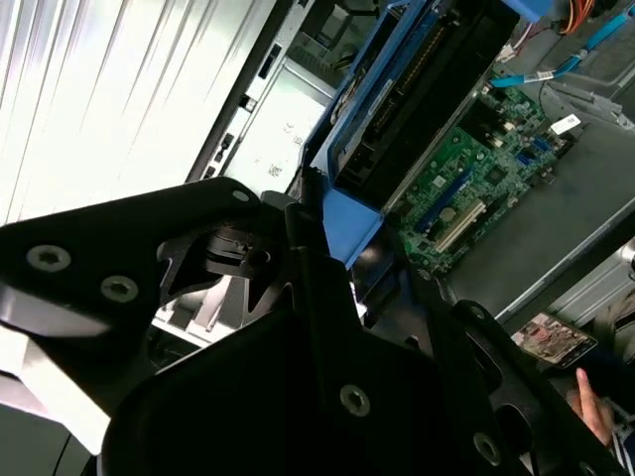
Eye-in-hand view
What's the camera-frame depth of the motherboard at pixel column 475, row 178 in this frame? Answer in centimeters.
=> approx. 48.6 cm
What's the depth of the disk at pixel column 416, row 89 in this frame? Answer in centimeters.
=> approx. 12.7 cm
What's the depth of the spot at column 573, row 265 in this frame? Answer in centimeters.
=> approx. 36.6 cm
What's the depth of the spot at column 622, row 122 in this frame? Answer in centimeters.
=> approx. 31.2 cm
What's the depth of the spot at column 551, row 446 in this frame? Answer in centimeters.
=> approx. 8.6 cm
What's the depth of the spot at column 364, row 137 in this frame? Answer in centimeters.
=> approx. 13.2 cm
